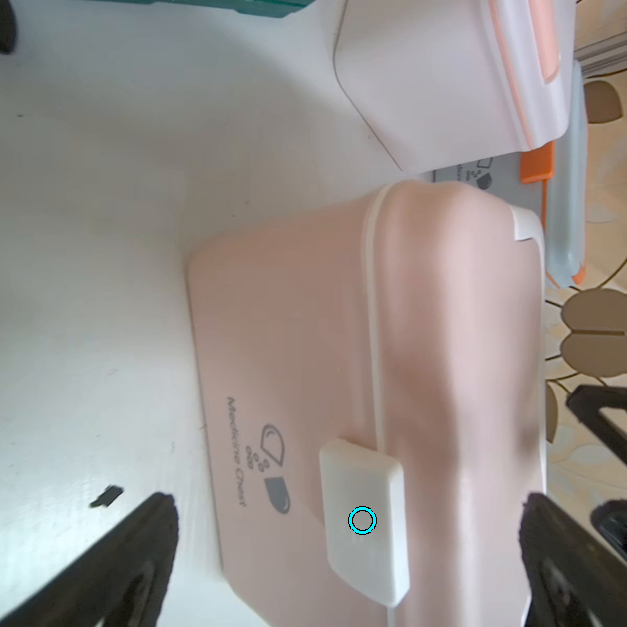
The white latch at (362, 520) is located 36 mm from the end effector's fingertips.
